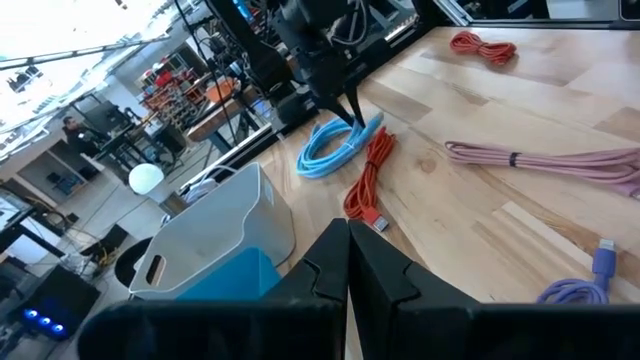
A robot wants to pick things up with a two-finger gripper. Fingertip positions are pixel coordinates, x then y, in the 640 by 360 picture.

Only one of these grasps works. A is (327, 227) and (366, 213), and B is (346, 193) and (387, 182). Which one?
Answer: B

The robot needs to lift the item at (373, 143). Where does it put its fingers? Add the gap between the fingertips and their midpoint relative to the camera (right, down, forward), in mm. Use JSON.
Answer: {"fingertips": [[351, 183], [391, 173]], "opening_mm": 59, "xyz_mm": [60, -5, 405]}

